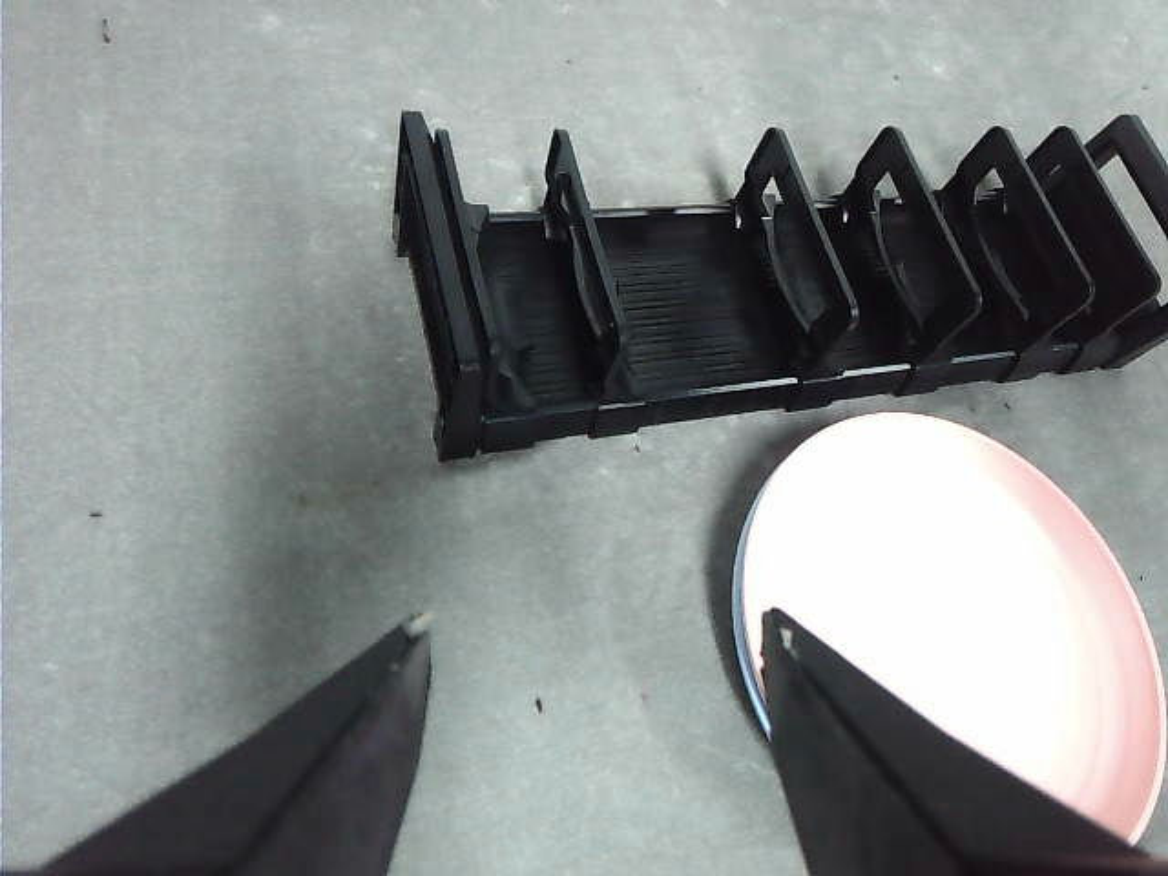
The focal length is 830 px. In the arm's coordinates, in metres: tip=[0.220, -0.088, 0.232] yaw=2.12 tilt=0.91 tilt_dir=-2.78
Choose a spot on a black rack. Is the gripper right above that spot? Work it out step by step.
Black rack: pixel (577, 320)
Going straight down, the gripper lands at: (464, 809)
Error right in the image ≈ 0.033 m
Error up in the image ≈ 0.209 m
Image right, in the arm's axes = (cos(yaw), sin(yaw)) = (cos(2.12), sin(2.12)) = (-0.522, 0.853)
Image up, in the arm's axes = (-sin(yaw), cos(yaw)) = (-0.853, -0.522)
Move = error right × image right + error up × image up = 0.033 × (-0.522, 0.853) + 0.209 × (-0.853, -0.522) = (-0.196, -0.081) m
New position = tip + move = (0.220, -0.088) + (-0.196, -0.081) = (0.024, -0.169) m
Distance to move = √((-0.196)² + (-0.081)²) = 0.212 m
Lined up (within 0.02 m)? 0.212 ≥ 0.02, so no
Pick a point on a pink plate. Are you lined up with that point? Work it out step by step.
Pink plate: pixel (906, 537)
Going straight down, the gripper lands at: (464, 809)
Error right in the image ≈ 0.198 m
Error up in the image ≈ 0.122 m
Image right, in the arm's axes = (cos(yaw), sin(yaw)) = (cos(2.12), sin(2.12)) = (-0.522, 0.853)
Image up, in the arm's axes = (-sin(yaw), cos(yaw)) = (-0.853, -0.522)
Move = error right × image right + error up × image up = 0.198 × (-0.522, 0.853) + 0.122 × (-0.853, -0.522) = (-0.207, 0.105) m
New position = tip + move = (0.220, -0.088) + (-0.207, 0.105) = (0.013, 0.017) m
Distance to move = √((-0.207)² + 0.105²) = 0.232 m
Lined up (within 0.02 m)? 0.232 ≥ 0.02, so no
